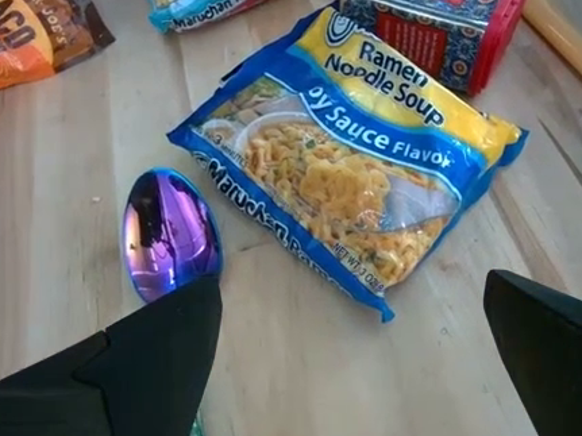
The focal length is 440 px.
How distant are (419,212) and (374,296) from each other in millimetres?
37

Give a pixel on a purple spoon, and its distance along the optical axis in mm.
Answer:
(174,231), 190 mm

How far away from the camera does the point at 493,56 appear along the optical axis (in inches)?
7.96

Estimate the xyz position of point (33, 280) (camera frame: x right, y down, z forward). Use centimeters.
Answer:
(-12.2, 3.0, 21.7)

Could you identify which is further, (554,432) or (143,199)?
(143,199)

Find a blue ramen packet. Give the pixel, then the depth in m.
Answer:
(346, 170), 0.184 m

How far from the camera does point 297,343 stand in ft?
0.608

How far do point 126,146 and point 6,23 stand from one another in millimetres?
100

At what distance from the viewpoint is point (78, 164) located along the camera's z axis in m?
0.247

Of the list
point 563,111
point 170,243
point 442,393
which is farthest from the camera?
point 563,111

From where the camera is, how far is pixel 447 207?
0.174m

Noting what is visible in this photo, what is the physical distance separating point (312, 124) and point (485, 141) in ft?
0.246

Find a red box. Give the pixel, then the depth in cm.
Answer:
(435,20), 20.4 cm

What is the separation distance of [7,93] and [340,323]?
0.246 metres

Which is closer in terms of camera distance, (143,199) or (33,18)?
(143,199)

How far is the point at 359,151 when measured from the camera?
0.606ft

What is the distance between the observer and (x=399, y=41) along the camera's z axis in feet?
0.740

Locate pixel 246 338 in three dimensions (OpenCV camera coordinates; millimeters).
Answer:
(-19, 51, 190)

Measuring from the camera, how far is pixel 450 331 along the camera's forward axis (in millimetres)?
178

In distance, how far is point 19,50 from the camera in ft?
0.870
